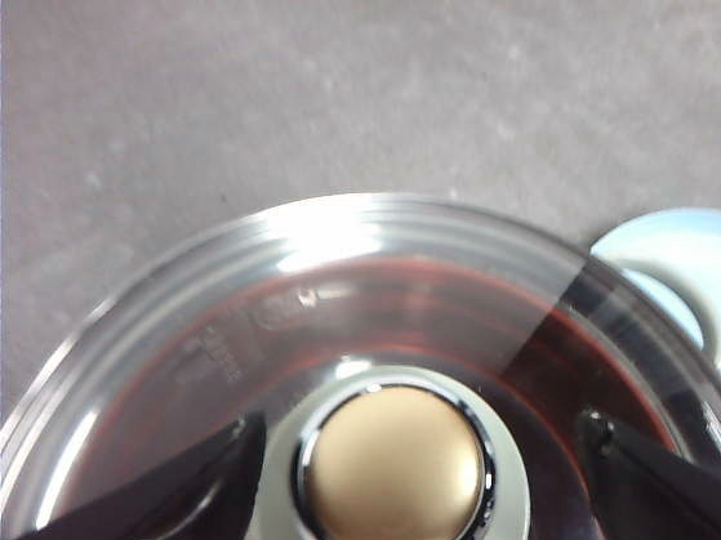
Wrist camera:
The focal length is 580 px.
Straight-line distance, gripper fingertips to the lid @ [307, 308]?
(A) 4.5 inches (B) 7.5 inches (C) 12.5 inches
A
